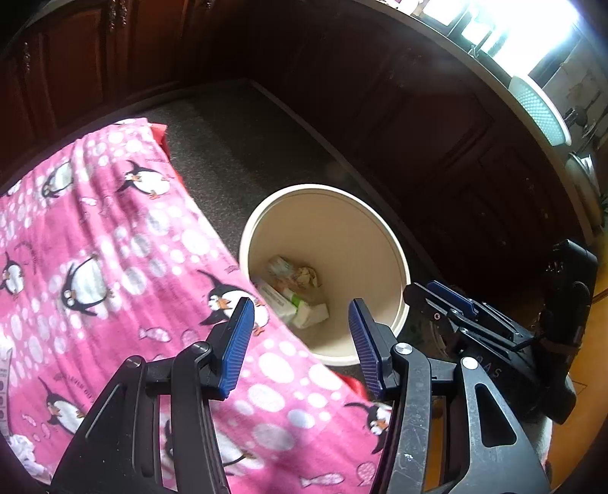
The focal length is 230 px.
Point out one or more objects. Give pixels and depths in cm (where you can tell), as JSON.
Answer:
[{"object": "cream round bin", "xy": [400, 262], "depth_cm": 37.5}, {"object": "white tissue", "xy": [23, 452]}, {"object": "box", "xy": [4, 379]}, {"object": "pink penguin cloth", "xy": [114, 243], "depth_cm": 14.5}]

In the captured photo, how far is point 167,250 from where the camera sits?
160 mm

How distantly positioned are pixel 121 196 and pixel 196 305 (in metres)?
0.123

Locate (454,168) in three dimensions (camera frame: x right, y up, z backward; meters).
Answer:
(0.575, 0.302, -0.704)

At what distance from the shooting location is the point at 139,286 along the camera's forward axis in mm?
141

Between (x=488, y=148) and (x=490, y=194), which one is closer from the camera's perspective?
(x=488, y=148)

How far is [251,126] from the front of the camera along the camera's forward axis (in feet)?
3.414

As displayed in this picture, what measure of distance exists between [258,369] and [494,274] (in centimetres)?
106.7

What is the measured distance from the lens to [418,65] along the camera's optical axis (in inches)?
22.21

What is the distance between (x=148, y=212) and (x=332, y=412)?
207 millimetres

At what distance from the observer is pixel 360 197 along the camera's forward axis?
3.438 feet

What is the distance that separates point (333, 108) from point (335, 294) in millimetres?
868

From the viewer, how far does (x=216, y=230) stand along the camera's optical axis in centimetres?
76.4

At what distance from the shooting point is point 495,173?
58.5 cm

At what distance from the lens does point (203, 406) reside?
2.04 inches

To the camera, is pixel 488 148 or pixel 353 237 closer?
pixel 353 237

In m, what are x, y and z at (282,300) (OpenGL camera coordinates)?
(-0.040, -0.112, -0.500)

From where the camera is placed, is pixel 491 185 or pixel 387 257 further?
pixel 491 185
